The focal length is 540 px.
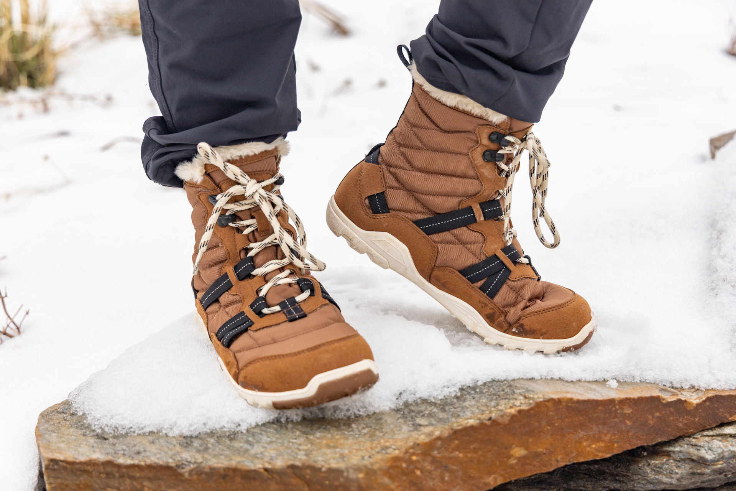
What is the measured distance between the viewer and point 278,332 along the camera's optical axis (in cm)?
96

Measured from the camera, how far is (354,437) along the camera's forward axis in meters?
0.91

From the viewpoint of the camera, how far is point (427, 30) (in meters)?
1.07

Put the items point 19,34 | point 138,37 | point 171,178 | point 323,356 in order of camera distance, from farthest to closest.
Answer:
point 138,37
point 19,34
point 171,178
point 323,356

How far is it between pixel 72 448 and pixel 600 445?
3.13 ft

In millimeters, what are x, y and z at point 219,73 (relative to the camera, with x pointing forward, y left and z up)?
(959, 263, 303)

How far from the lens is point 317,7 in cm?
328

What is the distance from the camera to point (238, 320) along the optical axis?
100 centimetres

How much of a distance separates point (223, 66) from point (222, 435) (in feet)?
2.10

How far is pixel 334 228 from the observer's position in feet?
4.26

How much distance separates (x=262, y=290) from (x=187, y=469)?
0.33 m

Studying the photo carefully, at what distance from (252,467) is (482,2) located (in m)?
0.86

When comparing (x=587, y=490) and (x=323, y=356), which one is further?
(x=587, y=490)

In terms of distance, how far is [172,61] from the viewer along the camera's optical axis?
37.4 inches

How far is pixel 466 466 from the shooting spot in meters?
0.94

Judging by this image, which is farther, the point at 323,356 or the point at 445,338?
the point at 445,338

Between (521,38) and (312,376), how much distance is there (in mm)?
672

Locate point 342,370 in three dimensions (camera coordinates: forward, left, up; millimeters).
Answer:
(874, 42, -201)

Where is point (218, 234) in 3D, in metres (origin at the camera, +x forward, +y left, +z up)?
(1.07, 0.30, 0.02)

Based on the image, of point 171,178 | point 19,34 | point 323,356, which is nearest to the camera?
point 323,356

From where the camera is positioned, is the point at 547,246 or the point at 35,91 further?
the point at 35,91

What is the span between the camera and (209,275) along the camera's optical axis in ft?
3.61

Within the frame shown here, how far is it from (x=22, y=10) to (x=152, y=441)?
3.10 metres
